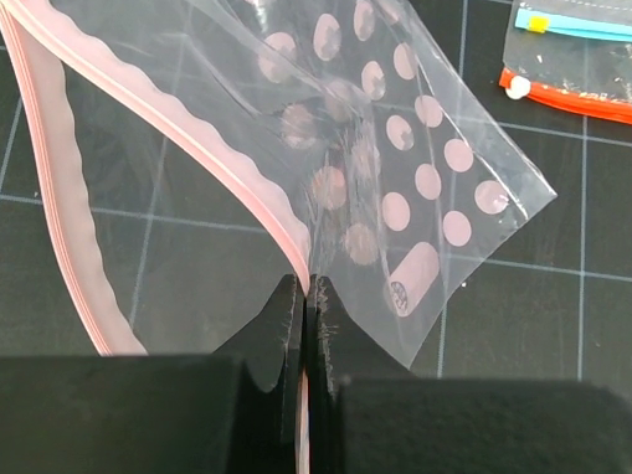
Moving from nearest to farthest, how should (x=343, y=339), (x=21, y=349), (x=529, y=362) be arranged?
1. (x=343, y=339)
2. (x=21, y=349)
3. (x=529, y=362)

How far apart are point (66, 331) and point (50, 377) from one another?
1.054 feet

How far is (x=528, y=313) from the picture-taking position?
1.150ft

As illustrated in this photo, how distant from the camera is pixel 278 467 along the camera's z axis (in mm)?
61

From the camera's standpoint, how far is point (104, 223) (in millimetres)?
330

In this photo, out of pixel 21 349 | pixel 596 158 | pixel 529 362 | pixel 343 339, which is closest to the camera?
pixel 343 339

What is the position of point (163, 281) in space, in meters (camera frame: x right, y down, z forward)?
(-0.103, 0.030, 0.328)

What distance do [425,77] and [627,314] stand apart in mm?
233

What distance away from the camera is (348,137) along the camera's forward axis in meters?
0.347

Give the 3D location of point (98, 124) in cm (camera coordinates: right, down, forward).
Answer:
(-14.9, -7.7, 33.0)

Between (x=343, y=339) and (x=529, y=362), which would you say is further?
(x=529, y=362)

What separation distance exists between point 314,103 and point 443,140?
0.334 feet

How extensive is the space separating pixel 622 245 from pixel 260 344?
1.208ft

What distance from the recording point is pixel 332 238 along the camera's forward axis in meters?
0.338

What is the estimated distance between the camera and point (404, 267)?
0.349 m

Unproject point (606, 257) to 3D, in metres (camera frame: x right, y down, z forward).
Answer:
(0.219, 0.015, 0.364)

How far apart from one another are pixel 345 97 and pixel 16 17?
0.845 feet

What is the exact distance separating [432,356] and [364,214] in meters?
0.110

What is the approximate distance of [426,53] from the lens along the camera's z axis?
1.229 feet

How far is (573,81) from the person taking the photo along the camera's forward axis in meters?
0.379

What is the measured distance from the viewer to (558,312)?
13.90 inches

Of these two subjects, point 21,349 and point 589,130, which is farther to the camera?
point 589,130

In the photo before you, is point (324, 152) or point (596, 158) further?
point (596, 158)
